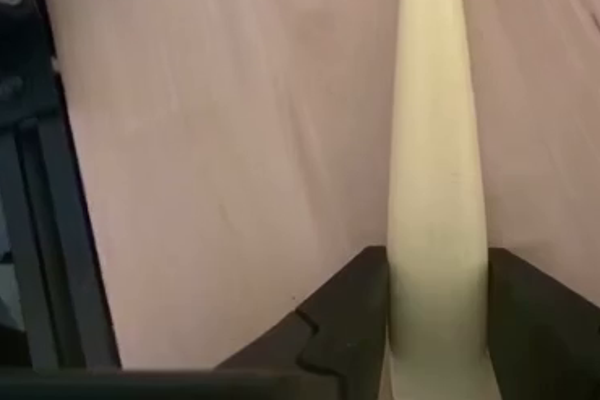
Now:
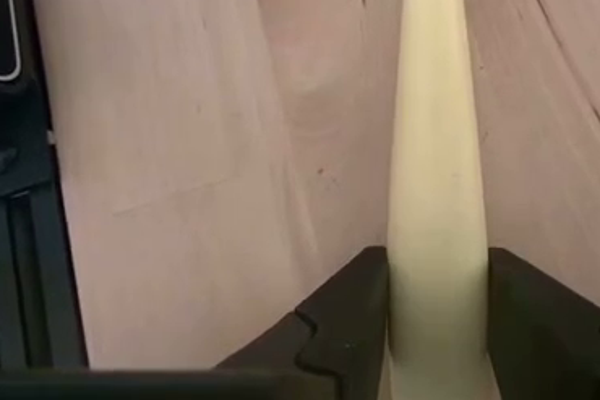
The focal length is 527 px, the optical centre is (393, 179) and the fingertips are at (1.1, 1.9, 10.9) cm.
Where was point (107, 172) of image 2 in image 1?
[113, 102]
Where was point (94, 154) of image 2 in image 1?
[100, 87]
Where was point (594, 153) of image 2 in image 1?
[594, 60]
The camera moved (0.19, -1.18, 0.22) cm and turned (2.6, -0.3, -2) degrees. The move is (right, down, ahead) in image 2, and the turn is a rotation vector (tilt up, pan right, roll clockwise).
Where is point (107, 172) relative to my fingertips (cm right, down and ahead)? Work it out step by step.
In image 1: (113, 102)
Lens distortion: small
Without the rotation = (113, 102) rotated by (-2.6, 0.3, 2) degrees = (121, 117)
Disparity in y = 117 - 172 = -55 px
Pixels from centre = 117 - 179 = -62 px
Depth = (focal length * move down - pixels from centre * move ahead) / disparity = (527 * (-1.18) - (-62) * 0.22) / (-55) = (-621.86 - (-13.64)) / (-55) = -608.22 / (-55) = 11.1 cm
Right of the camera = (x - centre x) * depth / focal length = (107 - 393) * 11.1 / 527 = -6.0 cm
Down from the camera = (y - centre y) * depth / focal length = (172 - 179) * 11.1 / 527 = -0.1 cm
From the fingertips = (right, down, depth) - fingertips = (-6.0, -0.1, 11.1) - (1.1, 1.9, 10.9) = (-7.1, -2.0, 0.2) cm
Between the fingers? no
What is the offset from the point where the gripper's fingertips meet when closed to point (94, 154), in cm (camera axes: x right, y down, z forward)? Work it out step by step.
In image 1: (100, 87)
Lens distortion: small
Without the rotation = (100, 87) rotated by (-2.6, 0.3, 2) degrees = (109, 102)
Disparity in y = 102 - 154 = -52 px
Pixels from centre = 102 - 179 = -77 px
Depth = (focal length * move down - pixels from centre * move ahead) / disparity = (527 * (-1.18) - (-77) * 0.22) / (-52) = (-621.86 - (-16.94)) / (-52) = -604.92 / (-52) = 11.6 cm
Right of the camera = (x - centre x) * depth / focal length = (94 - 393) * 11.6 / 527 = -6.6 cm
Down from the camera = (y - centre y) * depth / focal length = (154 - 179) * 11.6 / 527 = -0.6 cm
From the fingertips = (right, down, depth) - fingertips = (-6.6, -0.6, 11.6) - (1.1, 1.9, 10.9) = (-7.7, -2.5, 0.7) cm
Between the fingers? no
